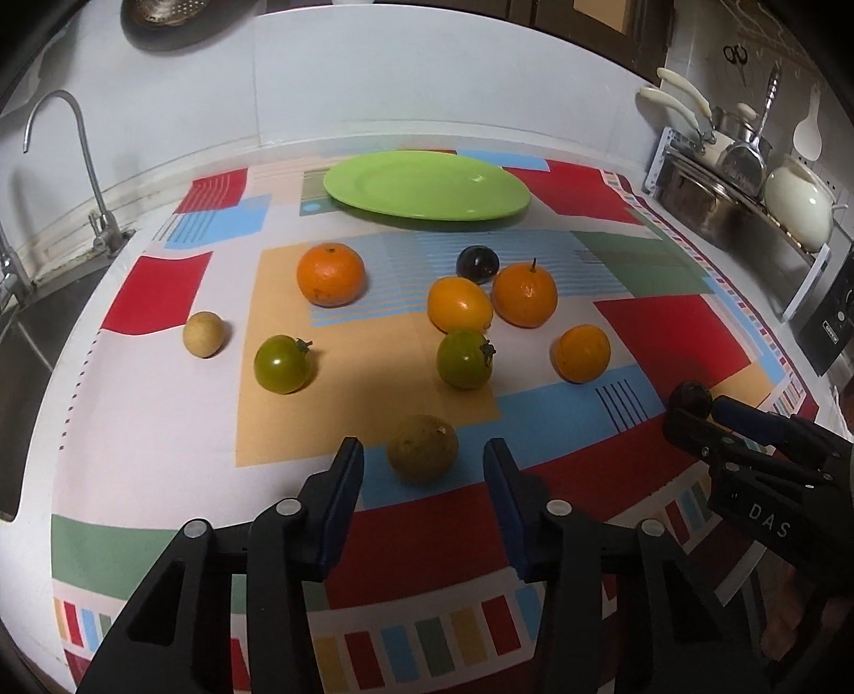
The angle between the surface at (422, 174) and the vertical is 85 degrees.
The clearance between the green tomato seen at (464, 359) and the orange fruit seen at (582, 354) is 3.9 cm.
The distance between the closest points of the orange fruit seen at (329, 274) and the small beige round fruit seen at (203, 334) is 5.0 cm.
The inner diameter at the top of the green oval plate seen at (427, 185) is 19.1 cm.
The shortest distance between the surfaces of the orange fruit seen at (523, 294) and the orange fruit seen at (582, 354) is 1.9 cm.
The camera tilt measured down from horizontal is 48 degrees.
